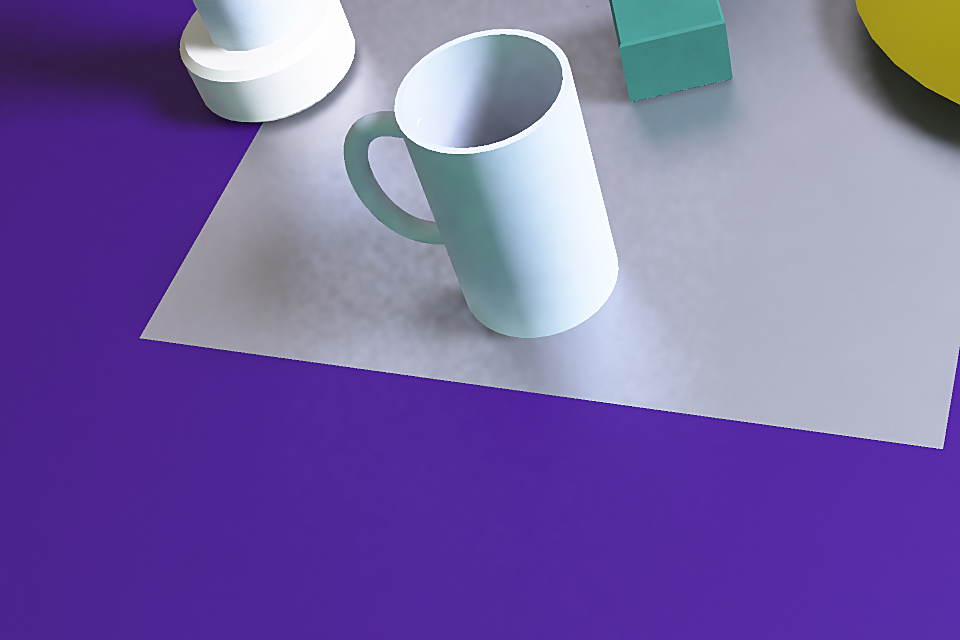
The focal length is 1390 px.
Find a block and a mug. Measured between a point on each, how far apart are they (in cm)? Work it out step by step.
Block: pixel (670, 45), depth: about 62.5 cm
Mug: pixel (504, 192), depth: about 51.0 cm
Difference in the image plane: about 10.8 cm
Depth difference = 62.5 - 51.0 = 11.5 cm
Total distance = sqrt(difference in the image plane^2 + depth difference^2) = sqrt(10.8^2 + 11.5^2) = 15.8 cm
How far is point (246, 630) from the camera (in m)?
0.520
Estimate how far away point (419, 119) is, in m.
0.539
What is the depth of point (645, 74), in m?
0.637
